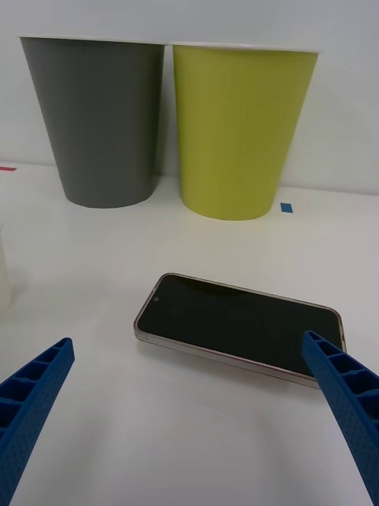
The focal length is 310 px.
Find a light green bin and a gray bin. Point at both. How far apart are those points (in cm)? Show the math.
Light green bin: pixel (242, 130), depth: about 40.2 cm
Gray bin: pixel (99, 118), depth: about 41.9 cm
Difference in the image plane: about 19.3 cm
Depth difference = 41.9 - 40.2 = 1.7 cm
Distance = sqrt(difference in the image plane^2 + depth difference^2) = sqrt(19.3^2 + 1.7^2) = 19.4 cm
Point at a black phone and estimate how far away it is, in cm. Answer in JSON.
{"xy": [242, 317], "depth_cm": 25.7}
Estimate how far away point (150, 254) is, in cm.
39.6
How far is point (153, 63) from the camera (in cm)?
42.1
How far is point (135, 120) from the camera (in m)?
0.444
